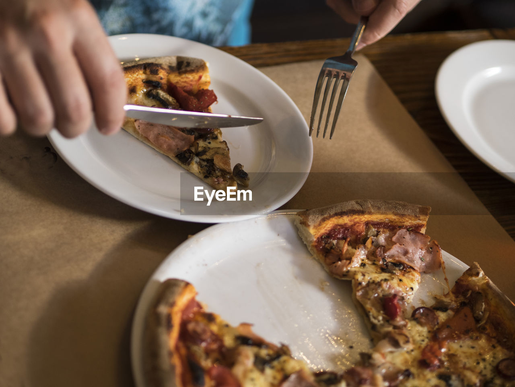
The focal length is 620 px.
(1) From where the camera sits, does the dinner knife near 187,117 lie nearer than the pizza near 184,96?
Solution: Yes.
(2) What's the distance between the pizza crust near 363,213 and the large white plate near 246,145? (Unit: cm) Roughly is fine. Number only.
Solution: 13
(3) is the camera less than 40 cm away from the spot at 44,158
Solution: No.
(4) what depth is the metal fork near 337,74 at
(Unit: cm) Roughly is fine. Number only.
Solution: 55
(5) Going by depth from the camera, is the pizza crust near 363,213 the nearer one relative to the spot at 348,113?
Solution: Yes.
